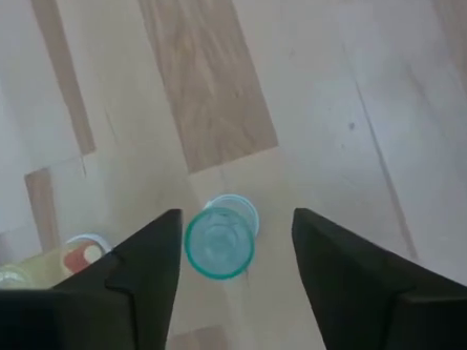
**Question:** What movement along the gripper's own three axes takes its tips to the teal bottle at (220,242)? Answer in mm.
**Answer:** 6 mm left, 5 mm down and 6 mm back

